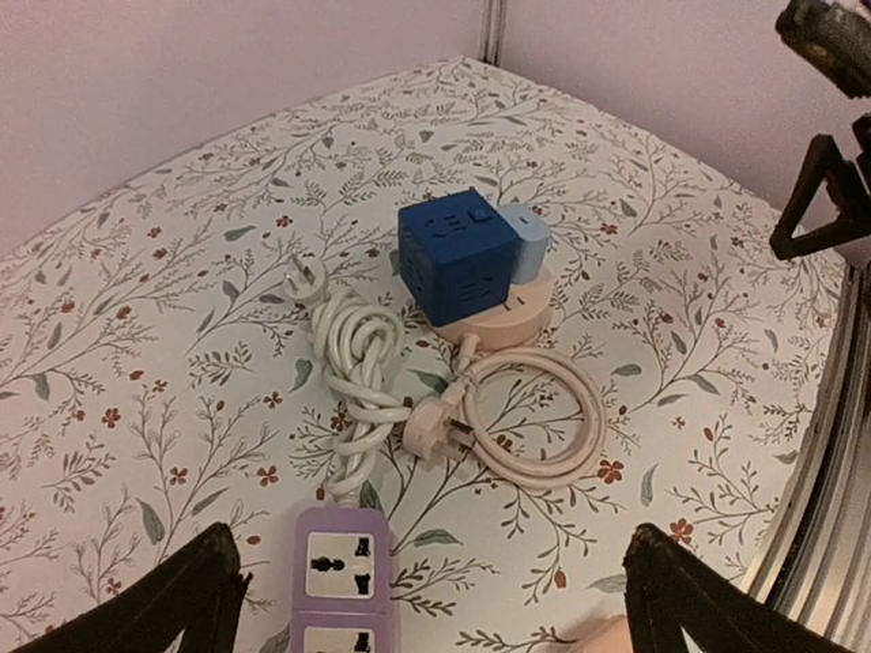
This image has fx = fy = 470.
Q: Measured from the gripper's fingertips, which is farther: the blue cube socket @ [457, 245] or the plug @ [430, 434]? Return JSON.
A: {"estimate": "blue cube socket"}
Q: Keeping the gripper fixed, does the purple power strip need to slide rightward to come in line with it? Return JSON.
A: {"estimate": true}
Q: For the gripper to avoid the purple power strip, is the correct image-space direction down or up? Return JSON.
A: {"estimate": "up"}
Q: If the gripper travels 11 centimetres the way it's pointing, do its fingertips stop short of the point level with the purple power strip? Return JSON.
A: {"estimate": false}
